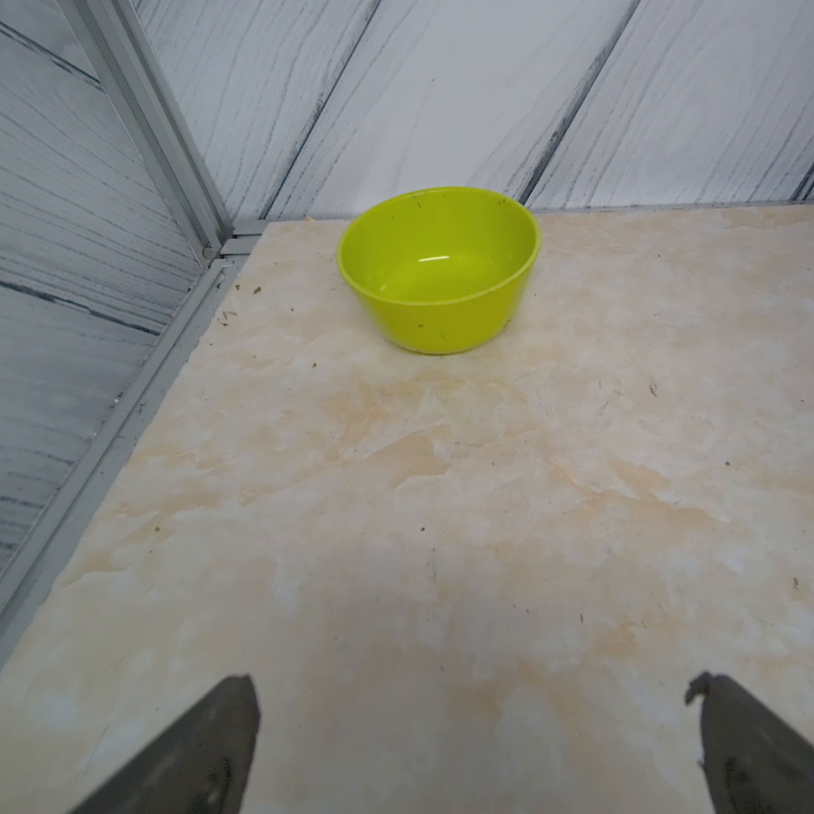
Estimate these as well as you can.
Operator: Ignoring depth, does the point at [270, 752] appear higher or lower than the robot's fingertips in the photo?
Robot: Lower
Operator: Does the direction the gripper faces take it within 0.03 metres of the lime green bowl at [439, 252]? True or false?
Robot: False
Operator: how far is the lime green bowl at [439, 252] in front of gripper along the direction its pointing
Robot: Around 0.27 metres
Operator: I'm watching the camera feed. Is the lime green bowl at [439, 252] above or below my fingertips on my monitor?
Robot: Above
